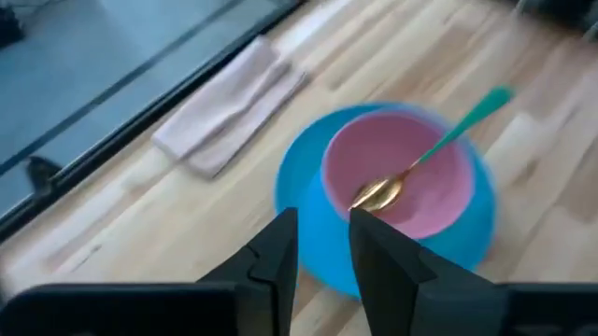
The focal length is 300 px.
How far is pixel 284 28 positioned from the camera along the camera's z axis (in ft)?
1.816

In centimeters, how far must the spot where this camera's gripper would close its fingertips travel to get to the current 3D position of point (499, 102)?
26.8

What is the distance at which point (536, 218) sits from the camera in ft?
1.162

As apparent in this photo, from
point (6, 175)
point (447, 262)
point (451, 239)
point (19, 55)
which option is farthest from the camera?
point (19, 55)

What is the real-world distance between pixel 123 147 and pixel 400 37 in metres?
0.490

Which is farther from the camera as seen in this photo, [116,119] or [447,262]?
[116,119]

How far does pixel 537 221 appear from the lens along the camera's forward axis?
352 mm

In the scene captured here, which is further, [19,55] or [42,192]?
[19,55]

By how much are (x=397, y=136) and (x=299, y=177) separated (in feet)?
0.440

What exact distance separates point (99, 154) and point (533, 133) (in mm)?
626

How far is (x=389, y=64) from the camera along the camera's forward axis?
1.606 feet

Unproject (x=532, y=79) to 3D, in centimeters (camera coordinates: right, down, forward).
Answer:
(34.4, -13.6, 44.6)

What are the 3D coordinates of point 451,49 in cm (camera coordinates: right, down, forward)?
(24.5, -19.8, 48.9)

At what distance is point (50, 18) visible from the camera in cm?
216.0

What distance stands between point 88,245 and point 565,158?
64.1 centimetres

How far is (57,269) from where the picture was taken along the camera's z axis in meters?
0.397

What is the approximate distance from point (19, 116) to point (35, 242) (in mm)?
1917

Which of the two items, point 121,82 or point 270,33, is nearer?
point 270,33

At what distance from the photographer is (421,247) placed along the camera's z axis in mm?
74

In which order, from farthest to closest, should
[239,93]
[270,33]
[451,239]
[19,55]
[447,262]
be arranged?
1. [19,55]
2. [270,33]
3. [239,93]
4. [451,239]
5. [447,262]

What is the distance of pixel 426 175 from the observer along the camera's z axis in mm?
359

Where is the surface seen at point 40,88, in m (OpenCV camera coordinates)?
(-1.615, -0.513, 1.852)

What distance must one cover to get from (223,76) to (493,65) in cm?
42.6

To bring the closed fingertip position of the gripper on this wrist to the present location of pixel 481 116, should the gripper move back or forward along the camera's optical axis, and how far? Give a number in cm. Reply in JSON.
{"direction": "forward", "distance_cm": 19.1}

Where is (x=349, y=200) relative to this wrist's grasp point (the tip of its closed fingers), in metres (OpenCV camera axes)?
(0.049, 0.017, 0.261)

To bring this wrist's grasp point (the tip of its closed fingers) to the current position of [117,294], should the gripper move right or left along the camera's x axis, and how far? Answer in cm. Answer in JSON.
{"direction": "left", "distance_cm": 3.1}

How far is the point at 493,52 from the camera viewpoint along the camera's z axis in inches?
18.78
